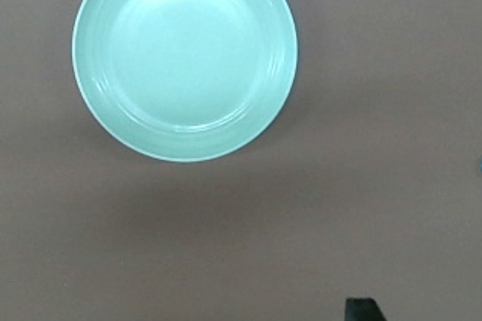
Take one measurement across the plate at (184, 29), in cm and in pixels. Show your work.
True size ≈ 19.7 cm
Edges: (72, 49), (297, 49)
Apparent size = 297 - 72 = 225 px
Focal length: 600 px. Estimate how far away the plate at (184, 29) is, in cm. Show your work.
Distance from the camera = focal length × true size / apparent size = 600 × 19.7 / 225 = 52.5 cm
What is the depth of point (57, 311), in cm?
59.0
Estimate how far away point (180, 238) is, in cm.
57.8
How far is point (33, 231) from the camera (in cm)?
57.6
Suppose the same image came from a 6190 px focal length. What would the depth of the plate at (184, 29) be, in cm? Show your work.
Distance from the camera = focal length × true size / apparent size = 6190 × 19.7 / 225 = 542.0 cm
